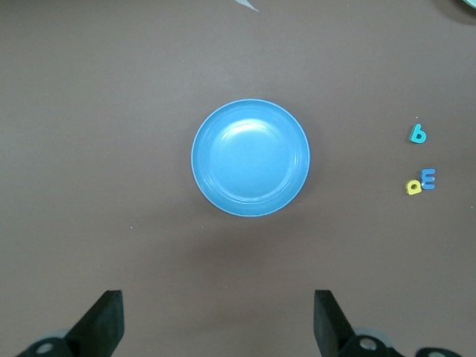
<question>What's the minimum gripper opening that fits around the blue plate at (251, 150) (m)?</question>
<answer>0.20 metres</answer>
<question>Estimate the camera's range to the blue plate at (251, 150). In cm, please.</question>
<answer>56 centimetres</answer>
